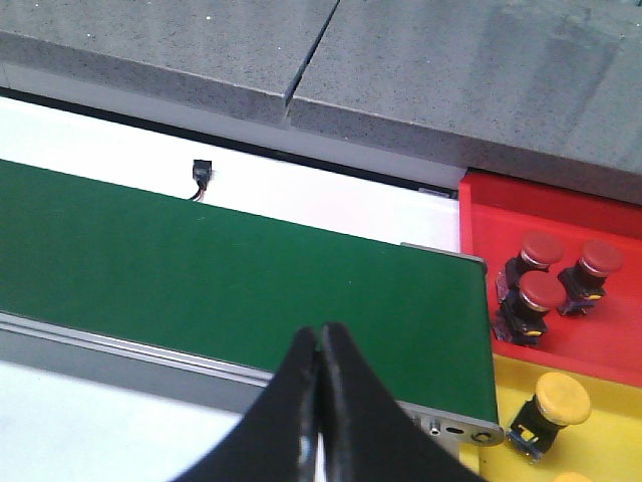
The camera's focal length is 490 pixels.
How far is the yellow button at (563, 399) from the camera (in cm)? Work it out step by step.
Physical span ≈ 3.6 cm
Endpoints: (537, 399), (589, 399)
Span in pixels = 589 − 537 = 52 px
Depth = focal length × physical span ÷ span in pixels = 490 × 3.6 ÷ 52 = 33.9 cm
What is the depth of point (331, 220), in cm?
55.5
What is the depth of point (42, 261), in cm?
37.9
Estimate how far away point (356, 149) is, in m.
0.591
